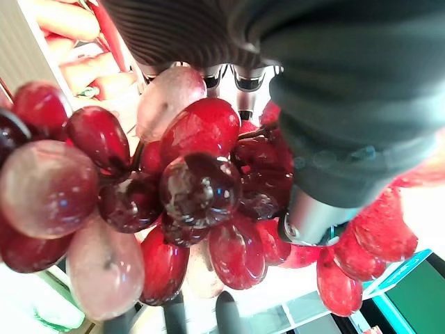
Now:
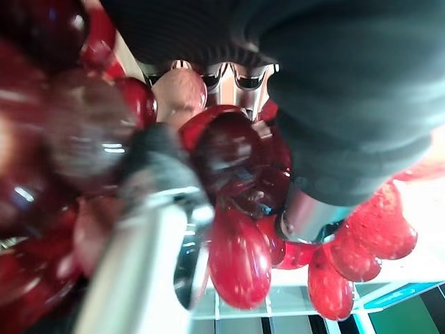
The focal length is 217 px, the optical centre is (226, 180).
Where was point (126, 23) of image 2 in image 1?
on the gripper
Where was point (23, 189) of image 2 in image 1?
out of view
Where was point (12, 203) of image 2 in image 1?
out of view
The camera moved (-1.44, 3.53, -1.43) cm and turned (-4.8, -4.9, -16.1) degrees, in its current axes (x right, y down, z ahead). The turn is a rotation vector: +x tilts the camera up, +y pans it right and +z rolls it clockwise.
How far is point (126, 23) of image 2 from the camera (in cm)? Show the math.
In image 1: it moves with the camera, so can't triangulate
Estimated depth ≈ 6.5 cm
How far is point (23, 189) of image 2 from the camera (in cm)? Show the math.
In image 1: out of view, so can't triangulate
Estimated depth ≈ 6.1 cm
